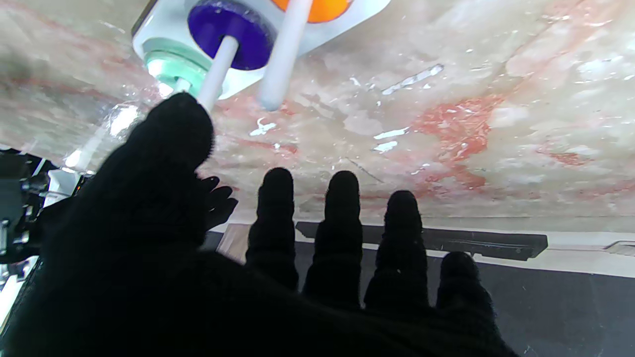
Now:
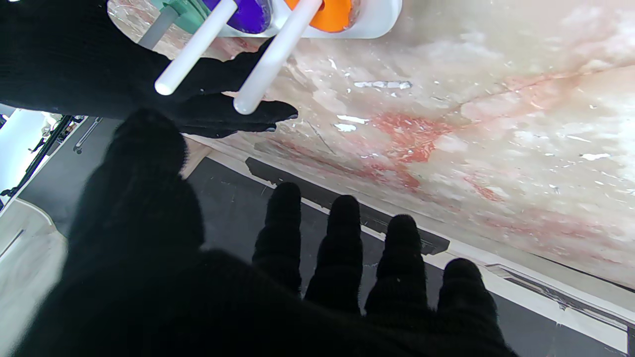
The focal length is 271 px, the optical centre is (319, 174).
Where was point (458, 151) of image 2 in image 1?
[519, 121]
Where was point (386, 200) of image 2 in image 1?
[453, 215]
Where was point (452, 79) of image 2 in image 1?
[485, 39]
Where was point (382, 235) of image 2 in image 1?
hidden
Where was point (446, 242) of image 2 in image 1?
[542, 237]
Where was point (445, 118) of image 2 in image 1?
[492, 88]
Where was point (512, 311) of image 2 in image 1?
out of view
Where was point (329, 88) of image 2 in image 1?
[358, 110]
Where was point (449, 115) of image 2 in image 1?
[495, 82]
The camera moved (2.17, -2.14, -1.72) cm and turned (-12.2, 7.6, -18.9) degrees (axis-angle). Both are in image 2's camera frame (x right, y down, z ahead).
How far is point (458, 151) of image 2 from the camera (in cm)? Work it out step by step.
Match in image 1: (519, 121)
Lens distortion: small
Without the rotation = (519, 121) rotated by (12.2, -7.6, 18.9) degrees = (490, 127)
Parallax in x = 490 − 458 = 32 px
Pixels from centre = 490 − 319 = 171 px
Depth = (focal length × move right − pixels from centre × move ahead) ÷ parallax = (271 × 2.17 − 171 × (-1.72)) ÷ 32 = (588.07 − (-294.12)) ÷ 32 = 882.19 ÷ 32 = 27.6 cm
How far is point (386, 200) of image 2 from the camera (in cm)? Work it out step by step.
Match in image 1: (453, 215)
Lens distortion: small
Without the rotation = (453, 215) rotated by (12.2, -7.6, 18.9) degrees = (399, 190)
Parallax in x = 399 − 386 = 13 px
Pixels from centre = 399 − 319 = 80 px
Depth = (focal length × move right − pixels from centre × move ahead) ÷ parallax = (271 × 2.17 − 80 × (-1.72)) ÷ 13 = (588.07 − (-137.6)) ÷ 13 = 725.67 ÷ 13 = 55.8 cm
